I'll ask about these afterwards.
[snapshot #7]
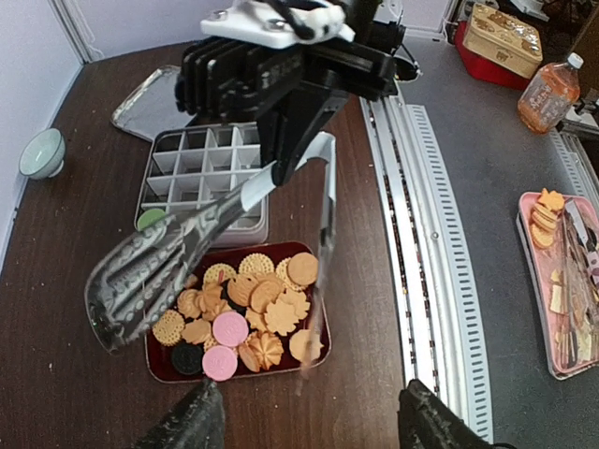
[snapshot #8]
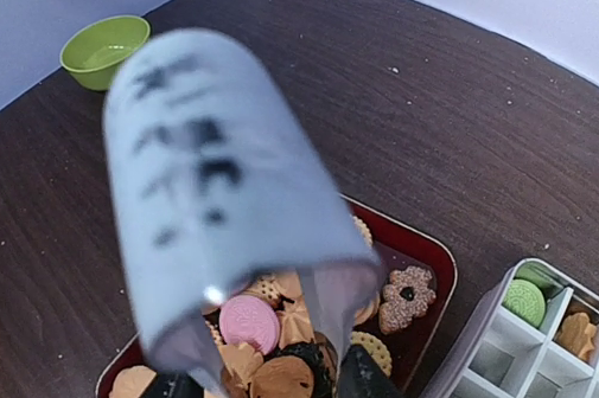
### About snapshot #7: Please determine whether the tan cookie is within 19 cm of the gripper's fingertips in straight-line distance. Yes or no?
No

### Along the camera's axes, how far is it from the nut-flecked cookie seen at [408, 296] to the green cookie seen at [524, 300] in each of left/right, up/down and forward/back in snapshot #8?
7.8 cm right, 0.0 cm down, 3.5 cm back

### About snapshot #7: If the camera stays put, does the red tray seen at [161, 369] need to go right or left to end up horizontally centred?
Right

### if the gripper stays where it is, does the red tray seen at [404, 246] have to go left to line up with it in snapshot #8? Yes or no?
Yes

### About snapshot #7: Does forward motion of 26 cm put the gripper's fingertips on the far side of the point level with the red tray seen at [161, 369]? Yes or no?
Yes

